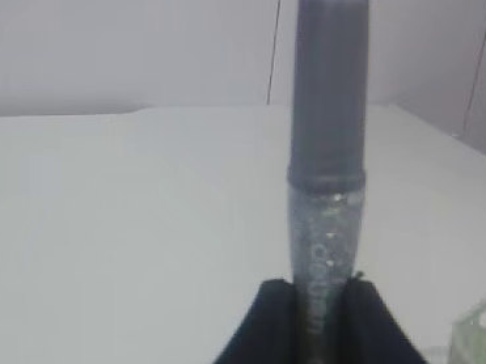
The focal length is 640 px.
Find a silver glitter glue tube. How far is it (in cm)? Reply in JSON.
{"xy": [326, 178], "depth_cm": 11.0}
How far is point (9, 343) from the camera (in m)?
0.422
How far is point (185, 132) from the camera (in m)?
0.811
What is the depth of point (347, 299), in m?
0.109
